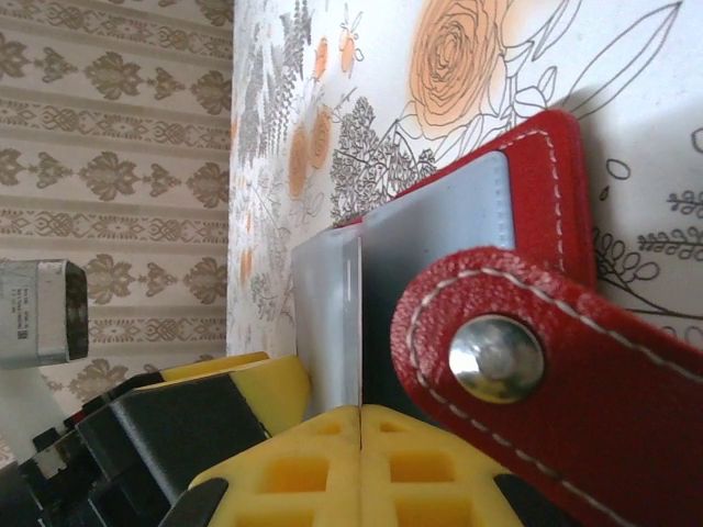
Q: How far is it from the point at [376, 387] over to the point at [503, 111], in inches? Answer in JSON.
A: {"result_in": 2.9}
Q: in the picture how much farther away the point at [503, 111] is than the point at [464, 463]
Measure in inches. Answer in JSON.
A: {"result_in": 0.8}
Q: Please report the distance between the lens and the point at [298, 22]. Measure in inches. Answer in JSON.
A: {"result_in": 9.8}
